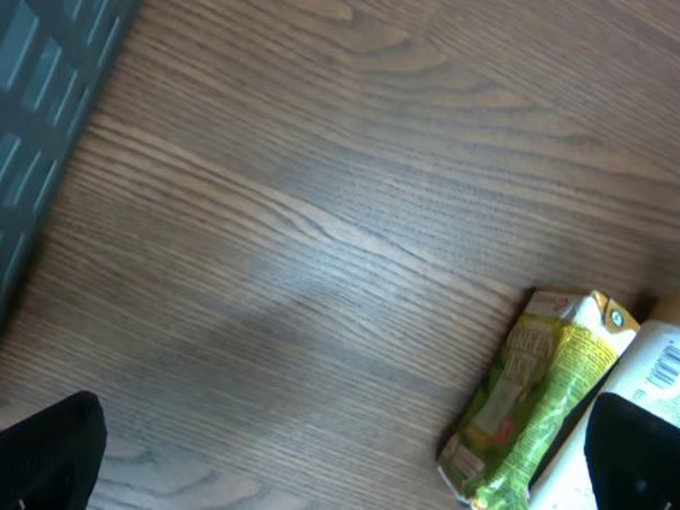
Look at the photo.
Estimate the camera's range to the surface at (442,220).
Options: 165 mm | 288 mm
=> 288 mm
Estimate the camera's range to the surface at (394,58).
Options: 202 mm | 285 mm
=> 285 mm
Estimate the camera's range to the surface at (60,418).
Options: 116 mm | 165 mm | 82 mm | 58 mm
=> 82 mm
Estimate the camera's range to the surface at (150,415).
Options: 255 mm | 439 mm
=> 255 mm
